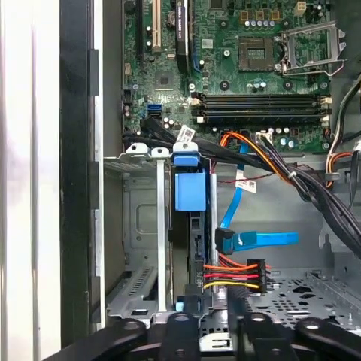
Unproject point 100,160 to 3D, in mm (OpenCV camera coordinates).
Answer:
(-54, -13, 204)

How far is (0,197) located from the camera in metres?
0.38

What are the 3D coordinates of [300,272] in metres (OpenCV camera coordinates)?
(0.146, 0.112, 0.355)

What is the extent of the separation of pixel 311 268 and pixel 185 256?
221mm

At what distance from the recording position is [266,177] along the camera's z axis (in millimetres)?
364

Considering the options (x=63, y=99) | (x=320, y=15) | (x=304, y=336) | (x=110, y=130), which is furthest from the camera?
(x=320, y=15)

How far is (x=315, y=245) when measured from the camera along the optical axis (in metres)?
0.36

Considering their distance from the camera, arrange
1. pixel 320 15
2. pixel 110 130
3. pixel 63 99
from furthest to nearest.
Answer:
pixel 320 15
pixel 110 130
pixel 63 99

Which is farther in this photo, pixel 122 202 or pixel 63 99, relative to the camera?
pixel 122 202

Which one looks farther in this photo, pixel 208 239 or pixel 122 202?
pixel 122 202

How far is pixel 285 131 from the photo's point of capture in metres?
0.34

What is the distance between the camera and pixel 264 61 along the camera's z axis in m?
0.35

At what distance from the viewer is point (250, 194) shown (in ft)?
1.20

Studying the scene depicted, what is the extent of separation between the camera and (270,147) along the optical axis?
0.30 meters

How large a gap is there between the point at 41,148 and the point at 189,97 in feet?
0.64

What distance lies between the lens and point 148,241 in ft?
1.20

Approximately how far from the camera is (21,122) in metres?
0.38

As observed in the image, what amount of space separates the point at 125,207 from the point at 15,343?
220 mm

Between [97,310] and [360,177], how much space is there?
0.26 m

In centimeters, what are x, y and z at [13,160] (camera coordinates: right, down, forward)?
(-20.9, -2.5, 38.3)

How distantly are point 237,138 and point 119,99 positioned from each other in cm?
14.0

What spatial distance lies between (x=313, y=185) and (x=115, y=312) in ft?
0.69

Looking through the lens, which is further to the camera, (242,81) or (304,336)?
(242,81)
